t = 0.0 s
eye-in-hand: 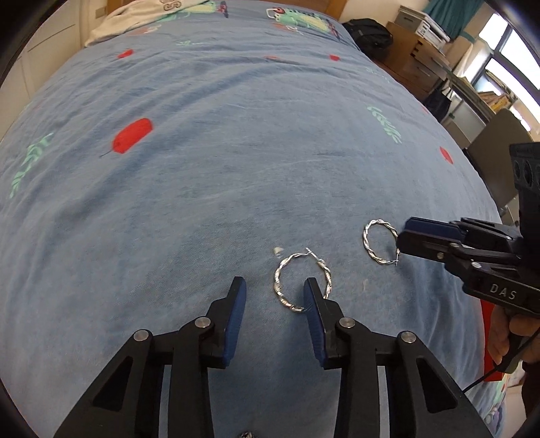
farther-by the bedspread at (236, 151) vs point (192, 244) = 0.039 m
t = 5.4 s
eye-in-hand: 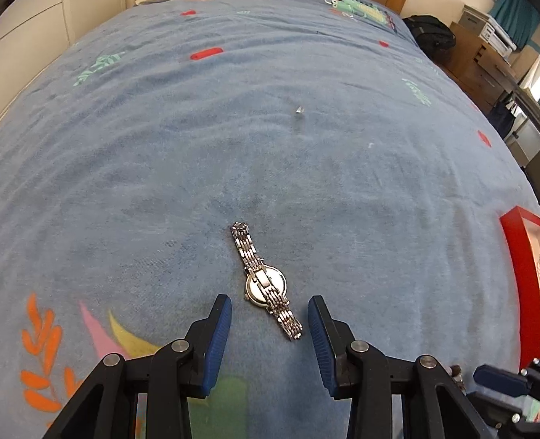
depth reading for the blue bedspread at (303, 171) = 0.164 m
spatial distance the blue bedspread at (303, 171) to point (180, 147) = 0.092 m
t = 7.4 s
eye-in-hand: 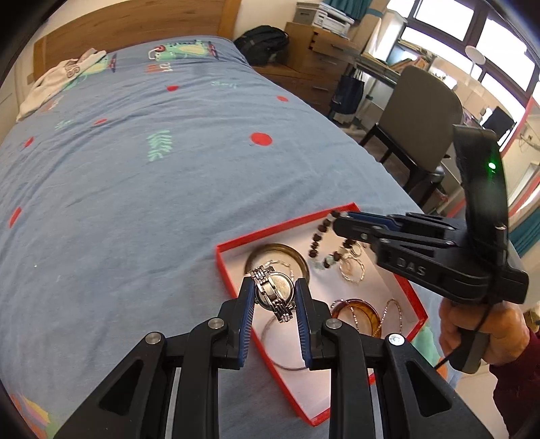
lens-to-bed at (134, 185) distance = 0.254 m
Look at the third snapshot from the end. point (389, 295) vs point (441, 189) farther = Point (441, 189)
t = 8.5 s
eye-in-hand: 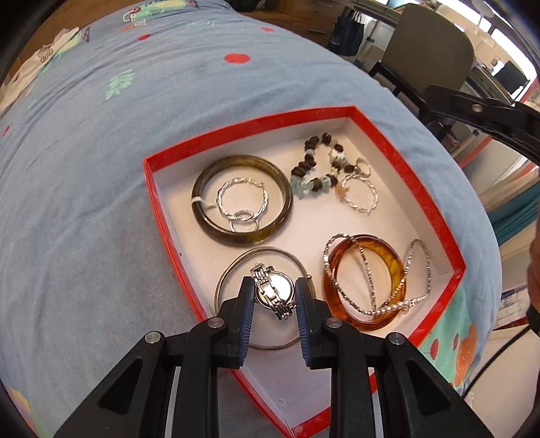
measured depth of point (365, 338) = 0.067 m
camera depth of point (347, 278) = 0.148 m
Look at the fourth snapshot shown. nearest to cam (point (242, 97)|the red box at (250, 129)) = The red box at (250, 129)
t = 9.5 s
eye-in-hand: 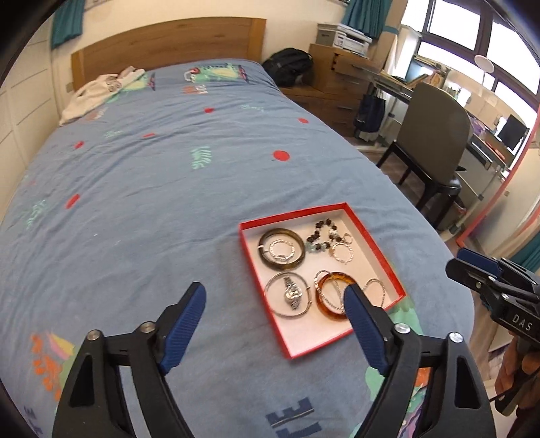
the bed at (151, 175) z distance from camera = 0.399 m
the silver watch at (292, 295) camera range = 0.287 m
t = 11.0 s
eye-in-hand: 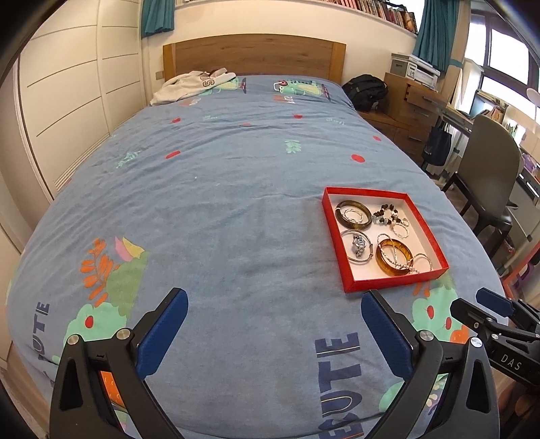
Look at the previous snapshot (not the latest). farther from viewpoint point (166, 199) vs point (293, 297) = Point (166, 199)
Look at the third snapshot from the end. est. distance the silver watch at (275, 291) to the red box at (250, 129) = 0.122 m
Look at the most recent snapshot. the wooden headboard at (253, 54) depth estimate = 1.246 m
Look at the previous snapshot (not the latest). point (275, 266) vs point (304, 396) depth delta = 0.108 m
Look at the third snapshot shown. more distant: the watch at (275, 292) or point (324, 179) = Point (324, 179)
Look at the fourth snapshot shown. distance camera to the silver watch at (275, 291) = 0.129 m
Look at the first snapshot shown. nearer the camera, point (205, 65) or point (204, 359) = Point (204, 359)
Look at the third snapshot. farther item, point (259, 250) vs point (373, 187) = Point (373, 187)
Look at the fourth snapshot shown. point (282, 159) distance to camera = 0.176 m
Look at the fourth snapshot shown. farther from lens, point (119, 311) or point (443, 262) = Point (443, 262)
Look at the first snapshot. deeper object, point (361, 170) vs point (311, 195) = Point (361, 170)
